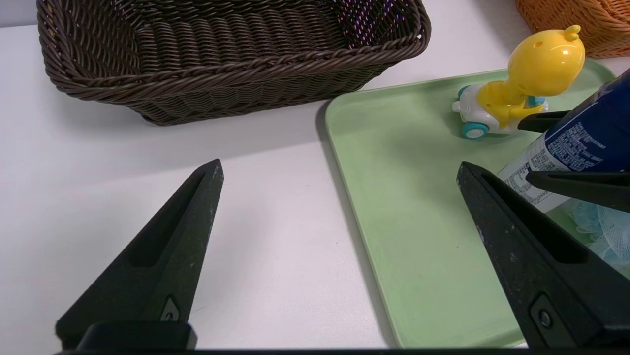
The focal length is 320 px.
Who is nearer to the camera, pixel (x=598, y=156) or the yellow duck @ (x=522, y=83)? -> pixel (x=598, y=156)
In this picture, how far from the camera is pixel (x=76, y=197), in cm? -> 28.4cm
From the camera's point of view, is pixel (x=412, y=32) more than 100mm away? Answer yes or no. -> yes
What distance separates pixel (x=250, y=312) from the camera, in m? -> 0.260m
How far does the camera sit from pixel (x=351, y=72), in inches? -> 11.0in
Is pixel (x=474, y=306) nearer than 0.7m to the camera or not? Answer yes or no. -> yes
